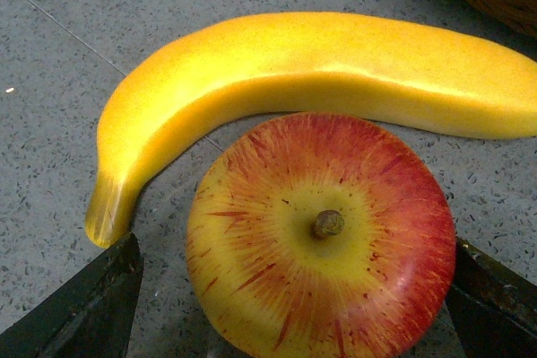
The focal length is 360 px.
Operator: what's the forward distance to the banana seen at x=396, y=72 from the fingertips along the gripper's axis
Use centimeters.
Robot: About 5.2 cm
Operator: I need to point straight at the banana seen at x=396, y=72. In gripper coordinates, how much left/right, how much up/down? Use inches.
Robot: 1.8 in right; 1.3 in up
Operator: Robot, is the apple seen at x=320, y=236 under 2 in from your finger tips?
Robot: Yes
